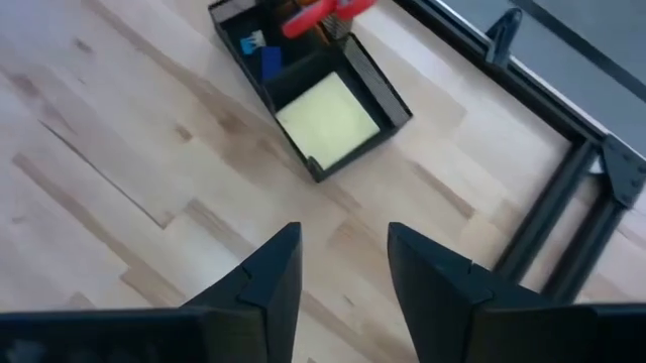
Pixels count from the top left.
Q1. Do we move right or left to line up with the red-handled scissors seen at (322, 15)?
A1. left

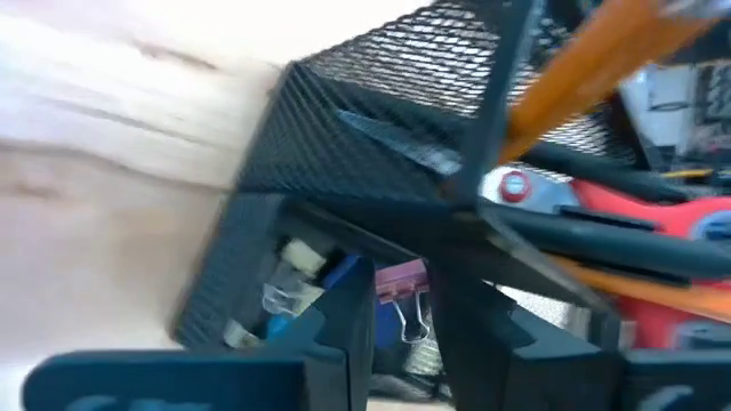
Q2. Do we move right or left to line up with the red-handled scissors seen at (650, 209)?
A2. right

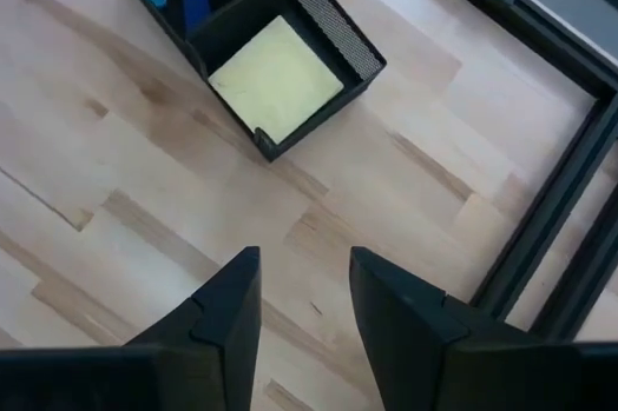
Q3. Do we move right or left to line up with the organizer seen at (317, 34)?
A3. right

